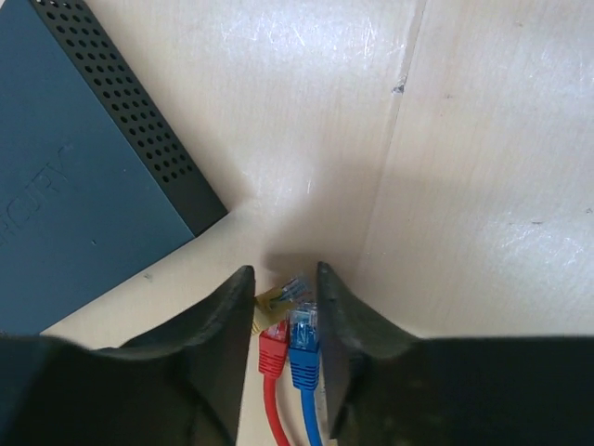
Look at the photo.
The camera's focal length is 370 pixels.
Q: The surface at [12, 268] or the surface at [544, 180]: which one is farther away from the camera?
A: the surface at [12, 268]
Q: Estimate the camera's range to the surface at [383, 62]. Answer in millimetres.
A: 112 mm
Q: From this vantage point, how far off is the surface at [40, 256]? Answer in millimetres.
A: 166 mm
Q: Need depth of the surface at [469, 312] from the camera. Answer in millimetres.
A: 135 mm
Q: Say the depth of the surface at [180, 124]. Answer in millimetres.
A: 143 mm
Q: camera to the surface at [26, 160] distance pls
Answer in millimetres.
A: 144 mm
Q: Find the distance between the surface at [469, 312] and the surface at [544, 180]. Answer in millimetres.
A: 53 mm
